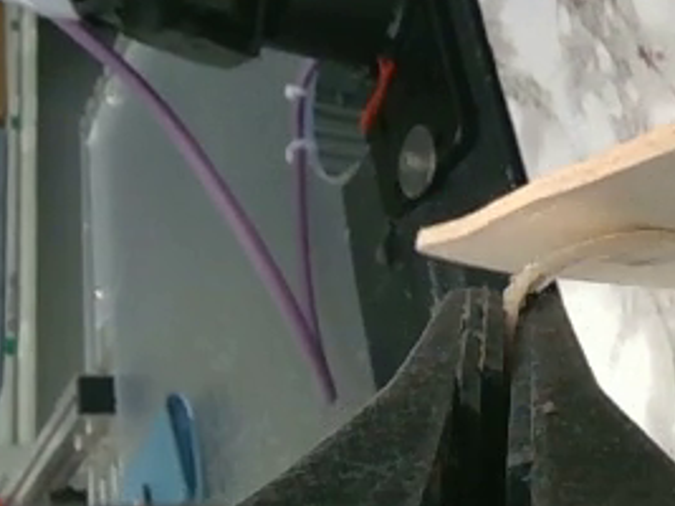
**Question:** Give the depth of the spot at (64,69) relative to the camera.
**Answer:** About 2617 millimeters.

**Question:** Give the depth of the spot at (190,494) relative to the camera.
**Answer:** About 676 millimeters.

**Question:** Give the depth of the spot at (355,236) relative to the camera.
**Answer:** About 528 millimeters.

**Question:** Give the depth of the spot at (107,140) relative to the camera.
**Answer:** About 978 millimeters.

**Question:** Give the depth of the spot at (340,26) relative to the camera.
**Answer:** About 483 millimeters.

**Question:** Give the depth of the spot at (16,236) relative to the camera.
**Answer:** About 2304 millimeters.

